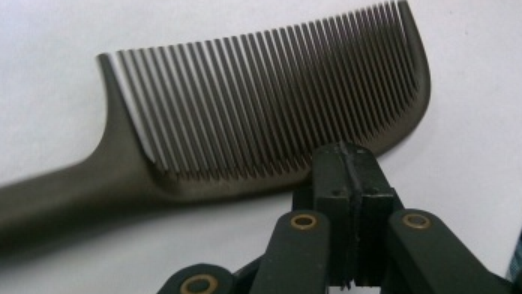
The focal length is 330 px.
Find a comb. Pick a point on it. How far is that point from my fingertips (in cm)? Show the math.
Where the fingertips would meet: at (335, 172), depth ~ 11.2 cm
Comb: at (227, 105), depth ~ 9.9 cm
Ahead = object depth - fingertip depth = 9.9 - 11.2 = -1.3 cm
Right of the fingertips ~ -3.4 cm
Down from the fingertips ~ -2.0 cm
Straight-line distance = sqrt(ahead**2 + right**2 + down**2) = sqrt((-1.3)**2 + (-3.4)**2 + (-2.0)**2) = 4.2 cm
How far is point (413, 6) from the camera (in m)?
0.143
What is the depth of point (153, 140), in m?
0.092
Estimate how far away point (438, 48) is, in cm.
14.2
